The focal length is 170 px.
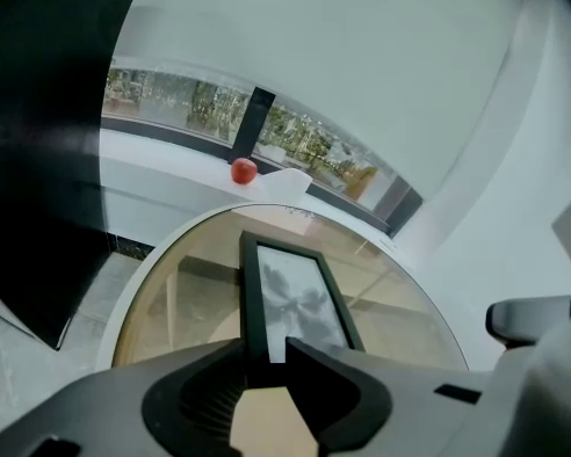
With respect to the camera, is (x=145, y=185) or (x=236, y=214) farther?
(x=145, y=185)

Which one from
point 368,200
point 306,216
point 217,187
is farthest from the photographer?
point 368,200

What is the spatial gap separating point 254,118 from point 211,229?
1.754 ft

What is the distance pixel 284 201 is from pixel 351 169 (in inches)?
23.20

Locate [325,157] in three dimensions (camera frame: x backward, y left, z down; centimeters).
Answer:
(-88.2, -20.6, -36.5)

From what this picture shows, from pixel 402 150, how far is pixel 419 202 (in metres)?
0.36

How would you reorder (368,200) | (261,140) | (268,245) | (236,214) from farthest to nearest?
(368,200) > (261,140) > (236,214) > (268,245)

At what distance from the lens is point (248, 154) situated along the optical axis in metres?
0.63

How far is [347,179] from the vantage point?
974 mm

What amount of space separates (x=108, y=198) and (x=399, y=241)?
50.36 inches

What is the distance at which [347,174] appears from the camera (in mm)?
957

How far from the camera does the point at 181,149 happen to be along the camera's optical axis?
1.874ft

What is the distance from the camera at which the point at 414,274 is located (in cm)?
77.7

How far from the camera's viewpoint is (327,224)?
389 mm

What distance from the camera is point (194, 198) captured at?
17.16 inches

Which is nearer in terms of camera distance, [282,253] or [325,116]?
[282,253]

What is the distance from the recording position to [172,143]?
58.4 centimetres

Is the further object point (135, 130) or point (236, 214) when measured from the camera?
point (135, 130)

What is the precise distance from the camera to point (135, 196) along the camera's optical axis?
40.3cm

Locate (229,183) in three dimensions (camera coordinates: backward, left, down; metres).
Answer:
(-0.487, 0.159, -0.132)

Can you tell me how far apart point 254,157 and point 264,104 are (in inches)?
8.01

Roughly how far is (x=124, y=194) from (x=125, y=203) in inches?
1.25

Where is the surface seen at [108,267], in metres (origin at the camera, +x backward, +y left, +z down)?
(-0.443, 0.642, 0.121)
